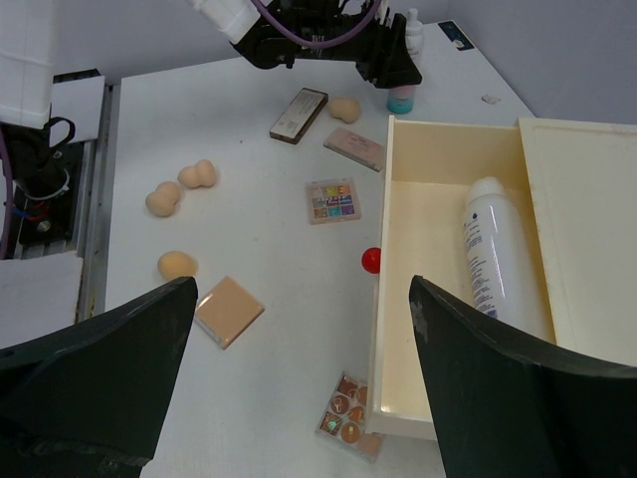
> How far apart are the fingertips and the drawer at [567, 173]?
8.8 in
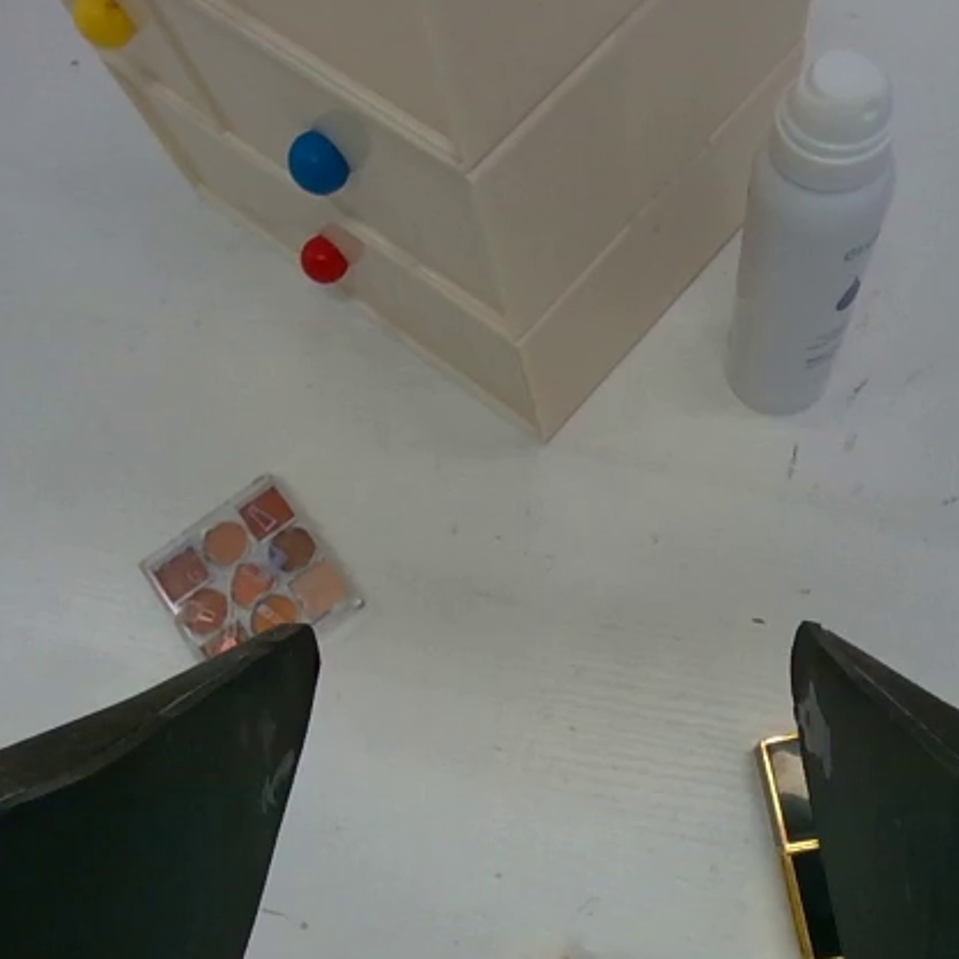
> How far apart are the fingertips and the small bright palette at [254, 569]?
9.9 in
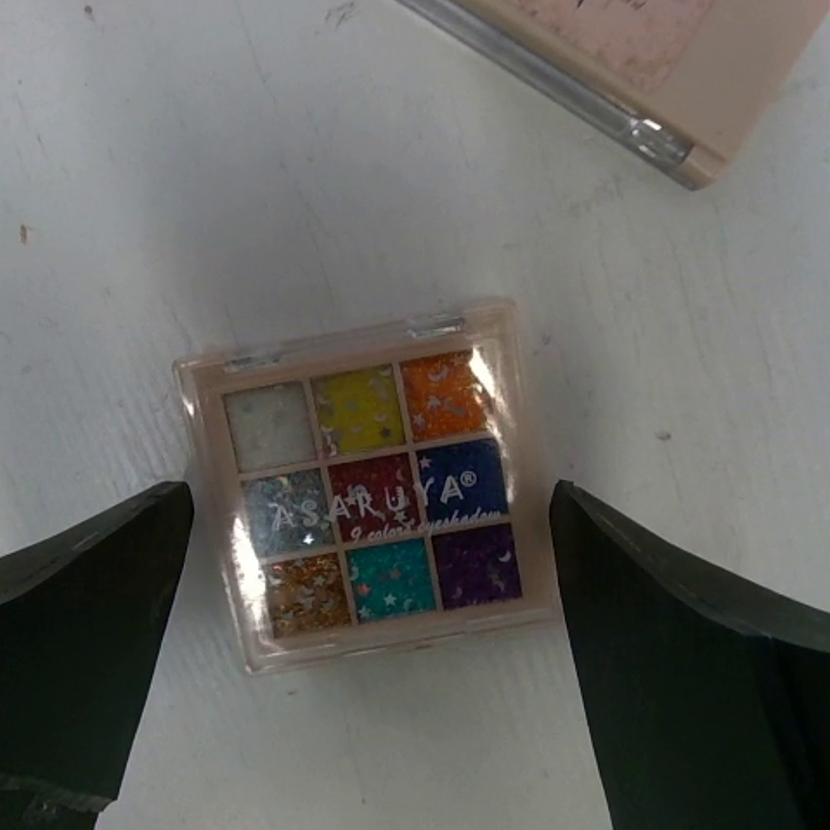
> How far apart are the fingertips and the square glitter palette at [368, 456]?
0.4 in
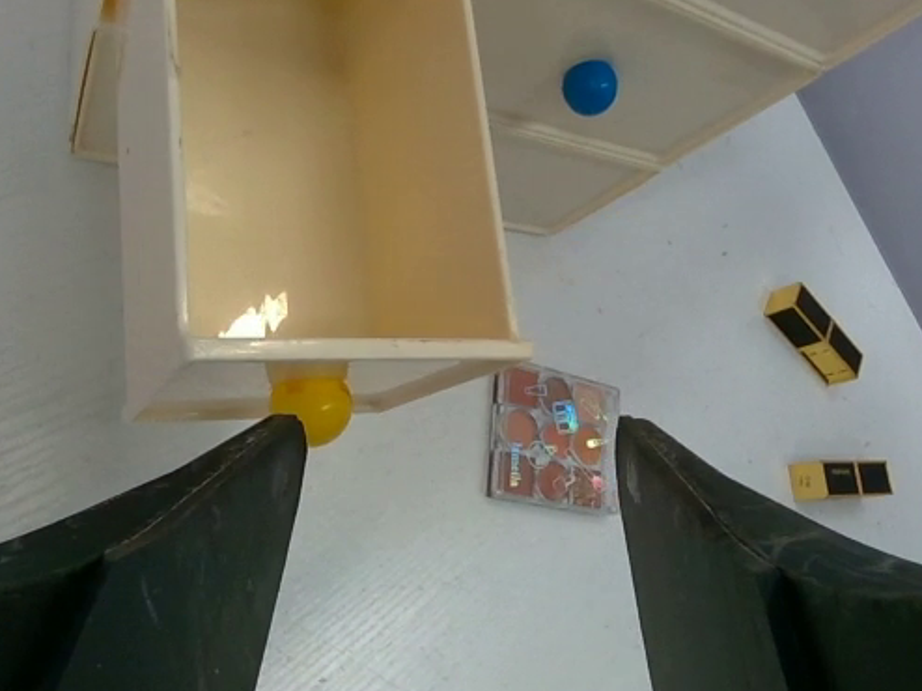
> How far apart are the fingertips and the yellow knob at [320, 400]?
1.4 in
